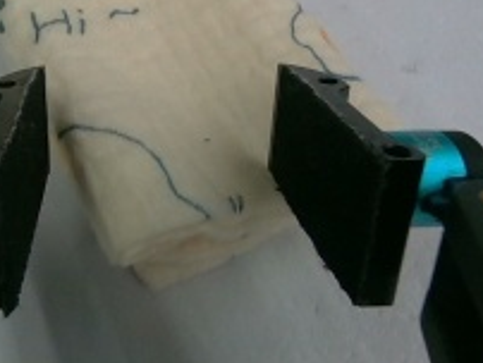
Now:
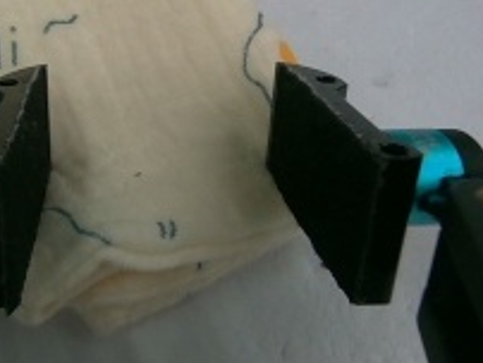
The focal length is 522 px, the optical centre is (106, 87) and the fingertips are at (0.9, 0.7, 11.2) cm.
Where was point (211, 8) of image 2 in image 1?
[251, 0]
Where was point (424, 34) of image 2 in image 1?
[453, 23]
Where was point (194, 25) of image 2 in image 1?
[236, 15]
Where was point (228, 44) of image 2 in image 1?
[264, 35]
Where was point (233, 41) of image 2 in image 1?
[269, 32]
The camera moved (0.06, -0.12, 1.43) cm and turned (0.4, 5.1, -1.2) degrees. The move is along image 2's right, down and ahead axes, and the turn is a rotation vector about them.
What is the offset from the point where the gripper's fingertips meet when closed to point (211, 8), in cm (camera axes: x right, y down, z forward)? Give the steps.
Match in image 1: (251, 0)
Lens distortion: small
With the camera's turn undone = (251, 0) rotated by (-0.4, -5.1, 1.2) degrees = (204, 8)
Parallax in x = 204 − 211 = -7 px, too small to triangulate
Depth by eye ≈ 10.6 cm
Right of the camera = (x − centre x) × depth ÷ focal length = (211 − 106) × 10.6 ÷ 522 = 2.1 cm
Down from the camera = (y − centre y) × depth ÷ focal length = (8 − 87) × 10.6 ÷ 522 = -1.6 cm
From the fingertips = (right, down, depth) − fingertips = (2.1, -1.6, 10.6) − (0.9, 0.7, 11.2) = (1.2, -2.3, -0.6) cm
Would the fingertips close on that exact spot? no
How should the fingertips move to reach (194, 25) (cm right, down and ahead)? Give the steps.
Match in image 1: (236, 15)
Lens distortion: small
With the camera's turn undone = (236, 15) rotated by (-0.4, -5.1, 1.2) degrees = (189, 22)
Parallax in x = 189 − 194 = -5 px, too small to triangulate
Depth by eye ≈ 10.5 cm
Right of the camera = (x − centre x) × depth ÷ focal length = (194 − 106) × 10.5 ÷ 522 = 1.8 cm
Down from the camera = (y − centre y) × depth ÷ focal length = (25 − 87) × 10.5 ÷ 522 = -1.2 cm
From the fingertips = (right, down, depth) − fingertips = (1.8, -1.2, 10.5) − (0.9, 0.7, 11.2) = (0.9, -1.9, -0.7) cm
Would the fingertips close on that exact spot? no
